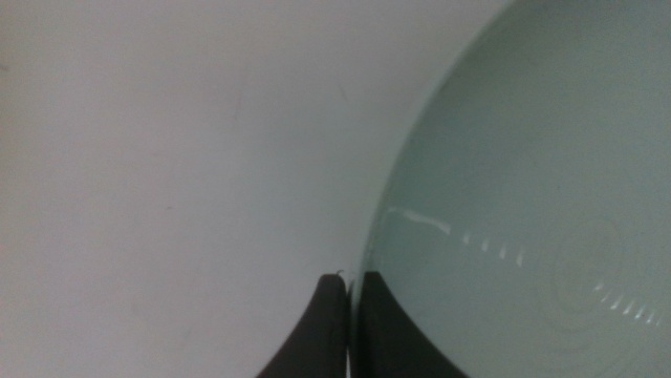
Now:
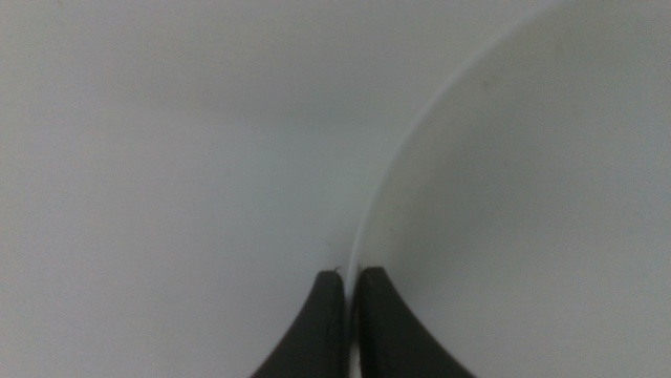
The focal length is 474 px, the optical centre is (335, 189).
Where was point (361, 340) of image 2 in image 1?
on the gripper
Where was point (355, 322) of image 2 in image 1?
on the gripper
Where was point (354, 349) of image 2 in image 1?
on the gripper
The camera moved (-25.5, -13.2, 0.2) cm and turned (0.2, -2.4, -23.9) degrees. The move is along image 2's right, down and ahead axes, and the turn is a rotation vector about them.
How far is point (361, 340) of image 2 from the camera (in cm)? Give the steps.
In image 1: it moves with the camera, so can't triangulate
Estimated depth ≈ 10.8 cm
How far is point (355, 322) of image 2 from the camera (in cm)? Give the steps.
In image 1: it moves with the camera, so can't triangulate
Estimated depth ≈ 11.8 cm
